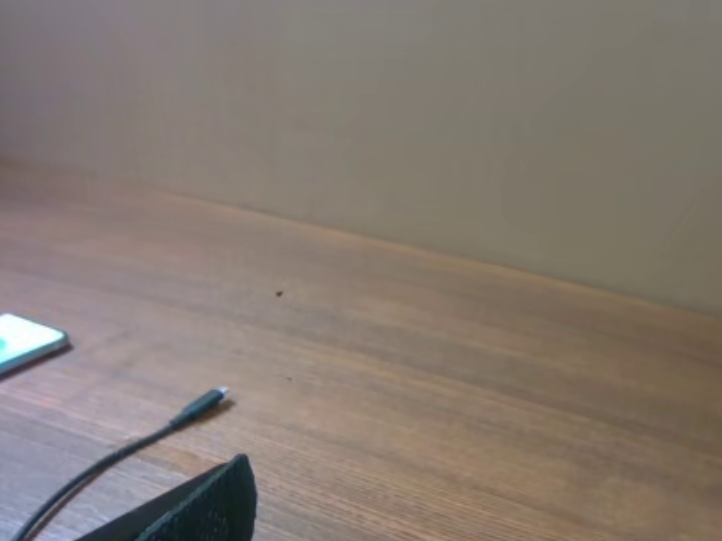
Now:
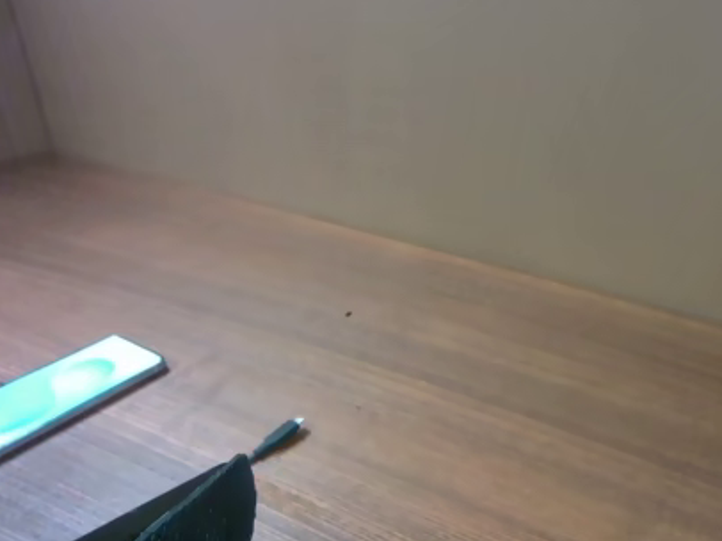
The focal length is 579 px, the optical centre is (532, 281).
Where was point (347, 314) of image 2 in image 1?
[277, 293]
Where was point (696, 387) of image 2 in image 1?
[640, 354]
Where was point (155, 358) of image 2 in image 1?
[56, 335]
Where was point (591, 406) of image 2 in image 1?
[536, 373]
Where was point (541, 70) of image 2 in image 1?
[478, 48]
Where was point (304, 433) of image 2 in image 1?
[228, 404]
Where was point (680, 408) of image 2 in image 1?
[625, 373]
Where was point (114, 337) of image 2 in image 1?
[7, 315]
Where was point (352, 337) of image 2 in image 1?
[283, 315]
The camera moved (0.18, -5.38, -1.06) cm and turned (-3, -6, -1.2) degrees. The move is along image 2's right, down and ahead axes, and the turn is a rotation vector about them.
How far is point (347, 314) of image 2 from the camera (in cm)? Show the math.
Match in image 1: (277, 293)
Lens distortion: small
With the camera's turn undone = (277, 293) rotated by (3, 6, 1.2) degrees = (346, 258)
Disparity in y = 258 − 314 = -56 px
Pixels from centre = 258 − 281 = -23 px
Depth = (focal length × move down − pixels from centre × move ahead) / disparity = (579 × (-5.38) − (-23) × (-1.06)) / (-56) = (-3115.02 − 24.38) / (-56) = -3139.4 / (-56) = 56.1 cm
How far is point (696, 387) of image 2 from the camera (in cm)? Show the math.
Match in image 1: (640, 354)
Lens distortion: small
With the camera's turn undone = (640, 354) rotated by (3, 6, 1.2) degrees = (702, 328)
Disparity in y = 328 − 387 = -59 px
Pixels from centre = 328 − 281 = 47 px
Depth = (focal length × move down − pixels from centre × move ahead) / disparity = (579 × (-5.38) − 47 × (-1.06)) / (-59) = (-3115.02 − (-49.82)) / (-59) = -3065.2 / (-59) = 52.0 cm
